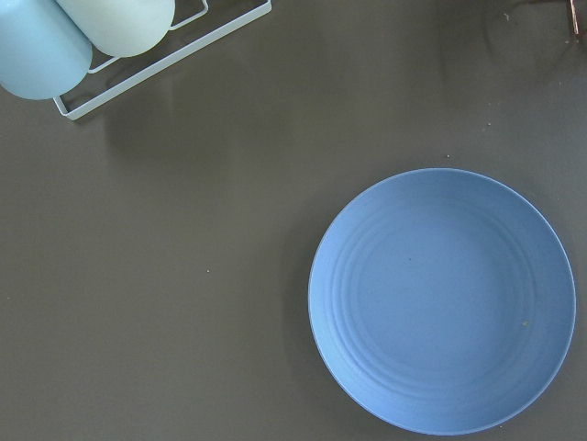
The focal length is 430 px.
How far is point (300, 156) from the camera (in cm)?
41.0
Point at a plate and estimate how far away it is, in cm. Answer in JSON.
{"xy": [441, 304], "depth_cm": 38.6}
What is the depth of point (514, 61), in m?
0.403
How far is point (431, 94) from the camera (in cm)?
40.6
